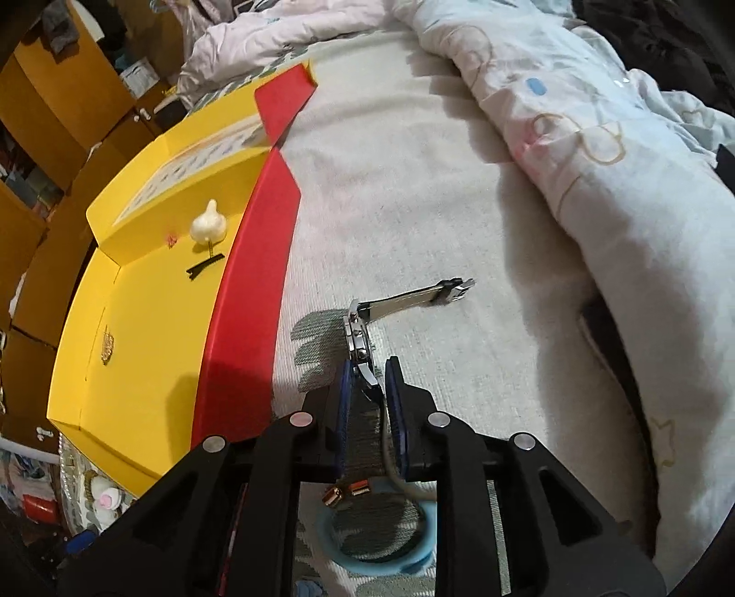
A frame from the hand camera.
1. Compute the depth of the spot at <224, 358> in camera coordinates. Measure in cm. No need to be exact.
12
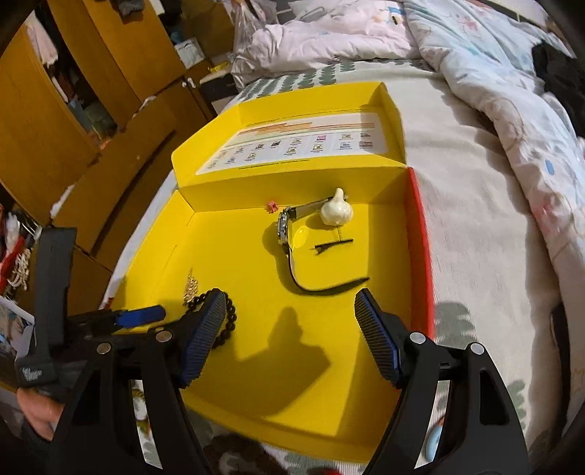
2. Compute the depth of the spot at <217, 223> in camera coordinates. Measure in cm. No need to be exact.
32
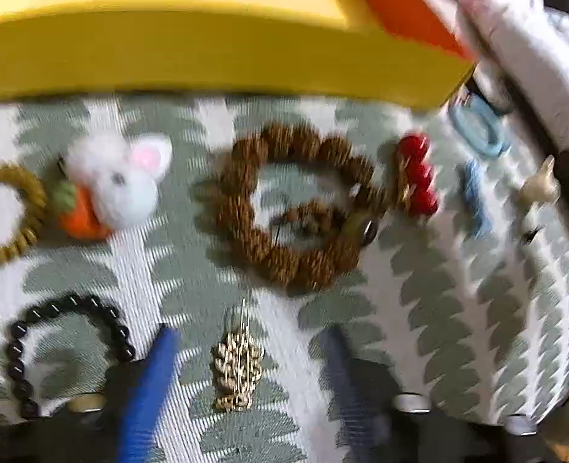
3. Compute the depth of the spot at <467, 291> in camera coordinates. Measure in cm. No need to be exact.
22
